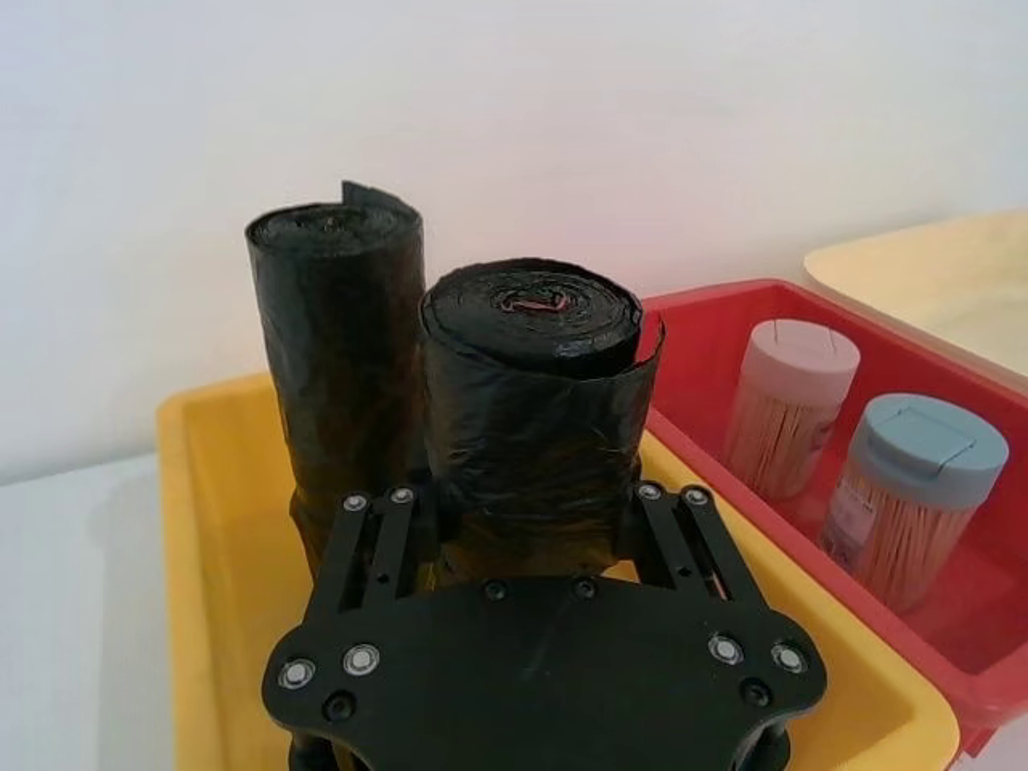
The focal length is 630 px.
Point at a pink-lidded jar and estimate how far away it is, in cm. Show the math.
Pixel: (800, 365)
Endpoints: (737, 390), (833, 427)
Size in the image = sqrt((833 - 737)^2 + (427 - 390)^2) = 103 px
Physical size: about 5.1 cm
Distance = focal length * physical size / size in the image = 630 * 5.1 / 103 = 31.2 cm
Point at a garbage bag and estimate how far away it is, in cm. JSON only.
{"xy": [537, 386], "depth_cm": 12.7}
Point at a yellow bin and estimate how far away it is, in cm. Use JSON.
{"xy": [236, 571], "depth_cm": 27.8}
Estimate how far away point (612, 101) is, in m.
0.364
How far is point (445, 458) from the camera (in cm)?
14.9
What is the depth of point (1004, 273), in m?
0.638
